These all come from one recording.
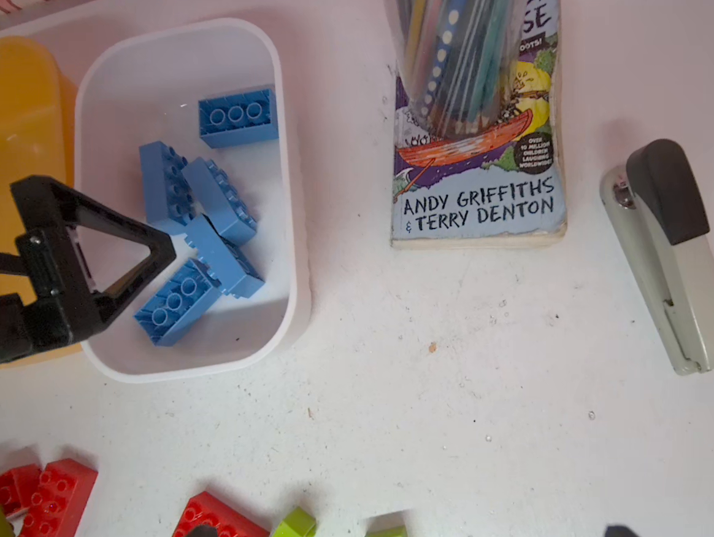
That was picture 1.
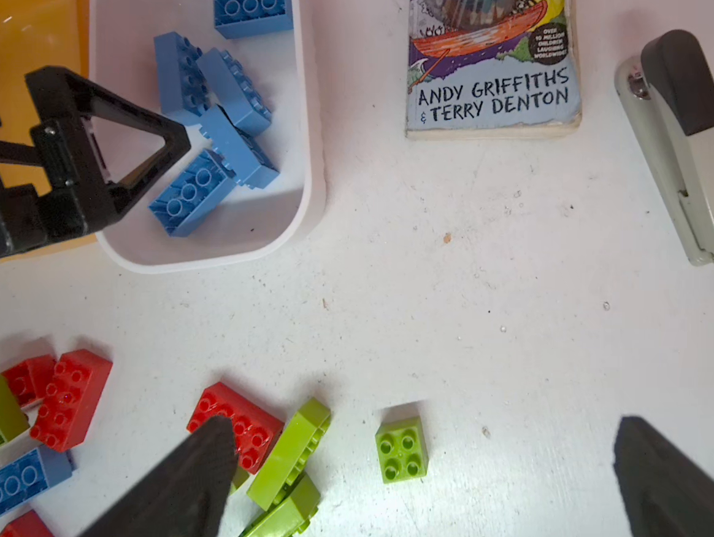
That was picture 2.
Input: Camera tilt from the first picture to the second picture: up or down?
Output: down
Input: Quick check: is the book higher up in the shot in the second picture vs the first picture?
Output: yes
